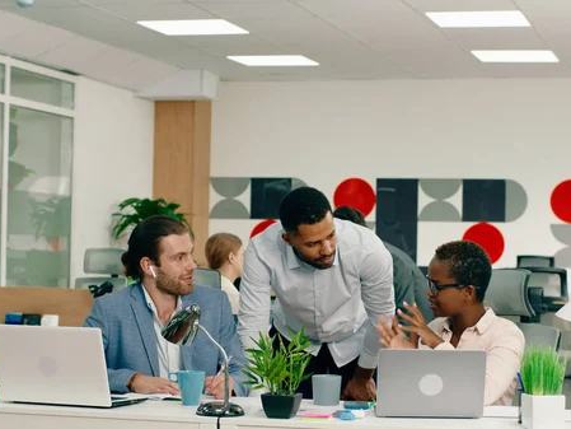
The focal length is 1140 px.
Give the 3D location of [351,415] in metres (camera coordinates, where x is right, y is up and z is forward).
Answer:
(0.19, -0.57, 3.23)

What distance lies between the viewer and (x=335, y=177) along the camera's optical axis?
12110mm

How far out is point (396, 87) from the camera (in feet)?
39.3

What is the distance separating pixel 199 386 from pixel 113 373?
0.47 metres

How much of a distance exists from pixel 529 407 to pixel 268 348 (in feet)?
2.54

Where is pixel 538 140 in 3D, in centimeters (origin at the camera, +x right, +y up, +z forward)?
(258, 75, 1159)

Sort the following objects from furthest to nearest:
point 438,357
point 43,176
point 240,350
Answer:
point 43,176
point 240,350
point 438,357

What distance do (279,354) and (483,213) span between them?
28.4 ft

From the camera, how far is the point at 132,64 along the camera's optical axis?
11.2 meters

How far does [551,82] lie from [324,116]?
7.82 ft

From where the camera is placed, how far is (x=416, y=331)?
3728 millimetres

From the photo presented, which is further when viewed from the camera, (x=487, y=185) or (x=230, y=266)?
(x=487, y=185)

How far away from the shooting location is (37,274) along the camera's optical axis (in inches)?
403

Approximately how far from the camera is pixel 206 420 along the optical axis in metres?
3.24

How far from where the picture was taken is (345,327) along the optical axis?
457 centimetres

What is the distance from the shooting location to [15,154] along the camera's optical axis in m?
9.92

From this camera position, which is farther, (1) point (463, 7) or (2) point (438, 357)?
(1) point (463, 7)

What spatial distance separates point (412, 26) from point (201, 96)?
3.49m

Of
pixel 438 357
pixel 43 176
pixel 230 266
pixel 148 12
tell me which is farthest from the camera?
pixel 43 176

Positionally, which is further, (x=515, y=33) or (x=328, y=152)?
(x=328, y=152)

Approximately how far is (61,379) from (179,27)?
251 inches

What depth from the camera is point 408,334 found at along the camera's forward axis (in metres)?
4.10

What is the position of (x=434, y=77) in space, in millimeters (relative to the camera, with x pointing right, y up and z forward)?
(1535, 1417, 11741)
